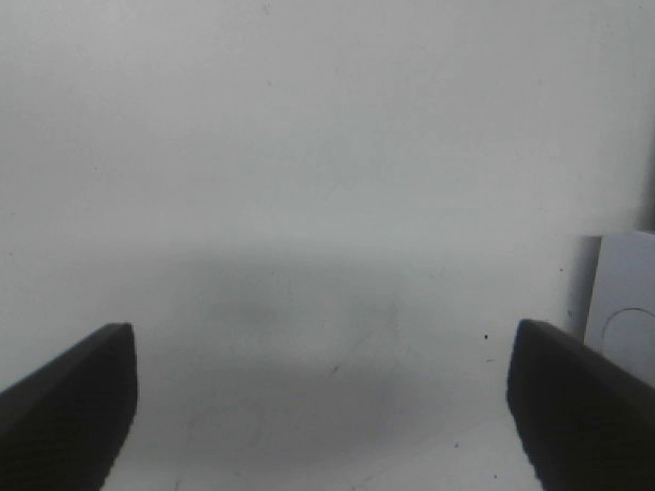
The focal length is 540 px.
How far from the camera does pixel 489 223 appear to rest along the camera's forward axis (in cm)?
24.8

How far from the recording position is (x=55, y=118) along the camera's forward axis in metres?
0.19

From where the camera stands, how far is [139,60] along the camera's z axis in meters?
0.20

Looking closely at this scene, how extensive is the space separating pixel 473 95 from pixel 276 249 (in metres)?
0.11

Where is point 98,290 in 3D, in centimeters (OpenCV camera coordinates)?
(-8.8, 1.7, 20.9)

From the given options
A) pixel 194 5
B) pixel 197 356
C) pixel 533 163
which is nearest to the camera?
pixel 194 5

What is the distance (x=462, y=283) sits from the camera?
0.25 m

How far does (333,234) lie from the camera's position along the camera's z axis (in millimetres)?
230

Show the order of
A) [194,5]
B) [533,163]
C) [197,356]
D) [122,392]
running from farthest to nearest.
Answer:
[533,163], [197,356], [194,5], [122,392]

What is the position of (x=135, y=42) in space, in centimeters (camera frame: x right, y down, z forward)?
(-7.1, -7.5, 19.7)

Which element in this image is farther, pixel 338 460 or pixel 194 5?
pixel 338 460

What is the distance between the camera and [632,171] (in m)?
0.26

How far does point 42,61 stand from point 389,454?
21.9 cm

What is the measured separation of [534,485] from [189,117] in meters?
0.25

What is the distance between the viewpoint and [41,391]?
0.09 meters

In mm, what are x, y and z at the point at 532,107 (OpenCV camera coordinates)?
(93, -63, 243)

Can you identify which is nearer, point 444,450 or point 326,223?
point 326,223

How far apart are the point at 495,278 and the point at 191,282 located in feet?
0.45

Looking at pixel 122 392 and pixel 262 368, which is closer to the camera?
pixel 122 392

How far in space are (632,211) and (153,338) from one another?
23.1 cm

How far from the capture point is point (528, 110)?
9.56 inches

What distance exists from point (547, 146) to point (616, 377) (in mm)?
178

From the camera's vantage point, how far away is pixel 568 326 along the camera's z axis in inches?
10.65
